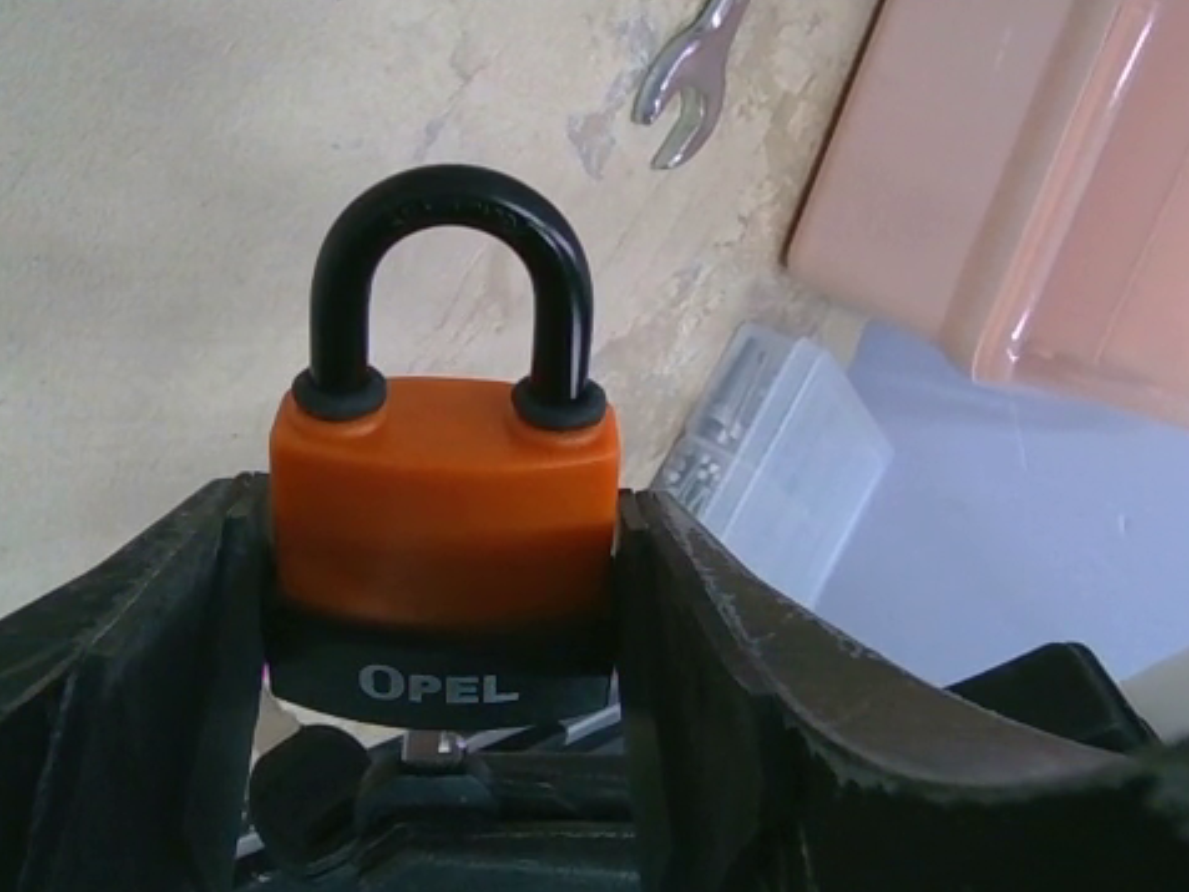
in the frame, does the padlock at (444, 477) sit left or right of the wrench at (686, 73)? Return JSON.
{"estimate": "left"}
The padlock at (444, 477) is the goal; which way does the wrench at (686, 73) move relative to the camera: farther or closer? Return JSON.
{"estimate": "closer"}
Down or up: in the picture, where is the wrench at (686, 73) compared with the padlock at (444, 477)? Return JSON.
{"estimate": "up"}
Does the padlock at (444, 477) exceed the width that fits between gripper fingers opened to 8cm? Return JSON.
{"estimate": false}
